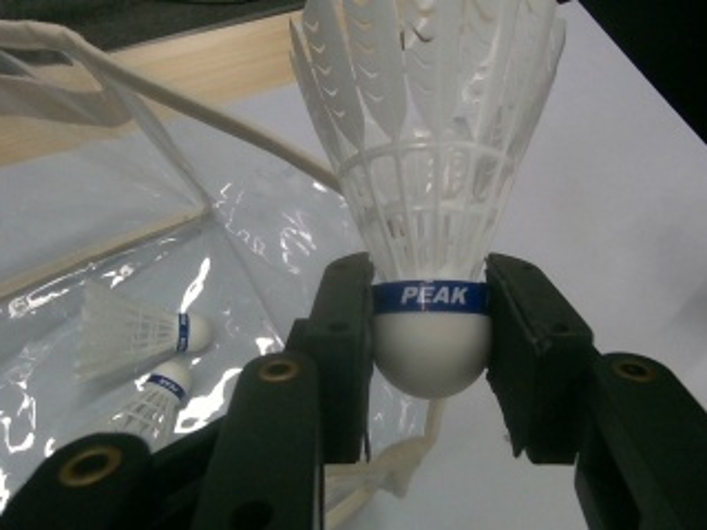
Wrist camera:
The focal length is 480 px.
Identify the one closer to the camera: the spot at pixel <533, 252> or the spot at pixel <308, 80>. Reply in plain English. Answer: The nearer one is the spot at pixel <308, 80>.
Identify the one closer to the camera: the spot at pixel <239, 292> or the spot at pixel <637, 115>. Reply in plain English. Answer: The nearer one is the spot at pixel <239, 292>.
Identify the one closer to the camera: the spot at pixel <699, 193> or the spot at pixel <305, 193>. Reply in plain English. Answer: The nearer one is the spot at pixel <305, 193>.
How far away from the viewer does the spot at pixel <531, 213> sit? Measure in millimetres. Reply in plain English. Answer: I'd say 452 mm.
